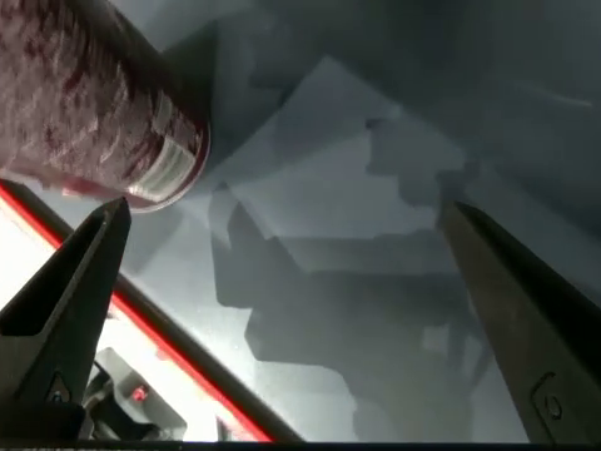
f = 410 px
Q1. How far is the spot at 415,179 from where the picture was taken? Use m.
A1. 0.201

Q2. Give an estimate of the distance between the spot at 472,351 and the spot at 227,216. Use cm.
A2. 12.9

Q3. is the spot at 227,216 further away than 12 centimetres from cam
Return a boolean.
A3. True

